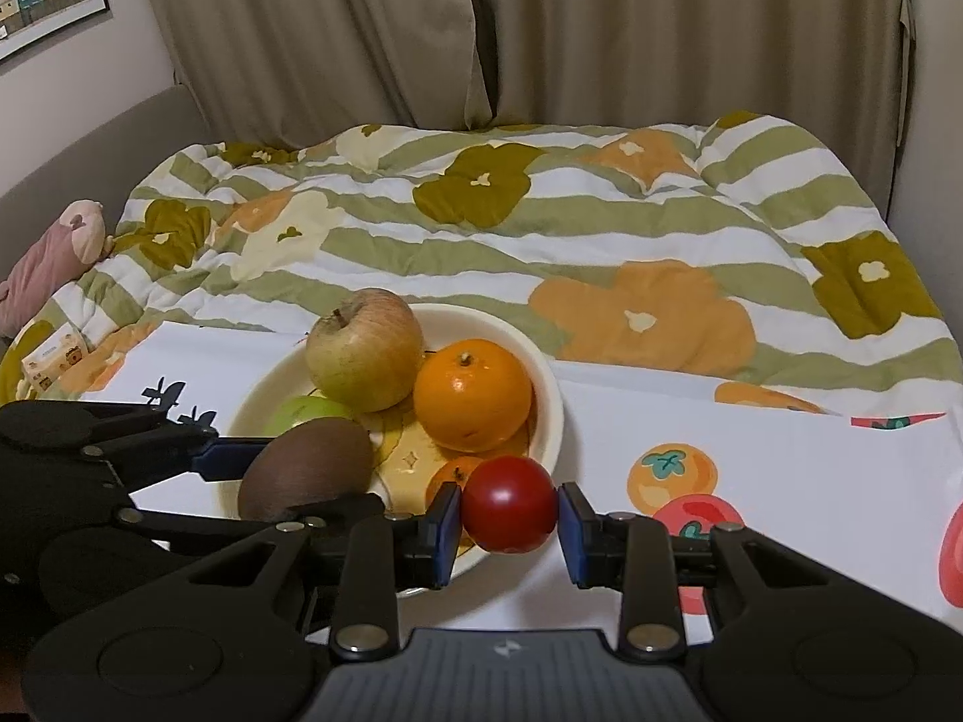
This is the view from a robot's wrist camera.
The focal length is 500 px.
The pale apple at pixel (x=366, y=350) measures three inches across.
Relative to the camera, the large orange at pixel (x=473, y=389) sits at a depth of nine inches.
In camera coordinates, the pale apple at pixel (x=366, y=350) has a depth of ten inches.
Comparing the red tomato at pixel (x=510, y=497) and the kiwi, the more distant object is the kiwi.
